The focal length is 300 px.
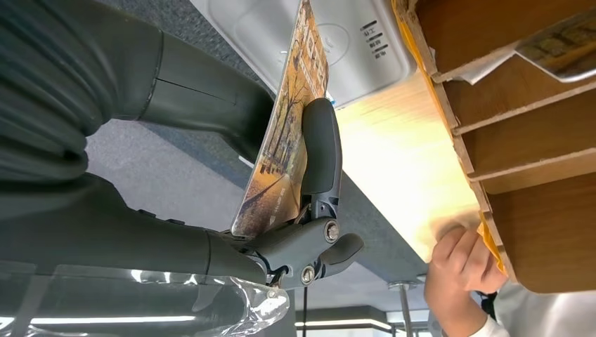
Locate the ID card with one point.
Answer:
(288, 134)

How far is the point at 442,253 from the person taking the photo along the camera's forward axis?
0.443 meters

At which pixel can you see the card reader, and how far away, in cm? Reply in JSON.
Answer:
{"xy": [330, 42], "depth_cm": 17.9}
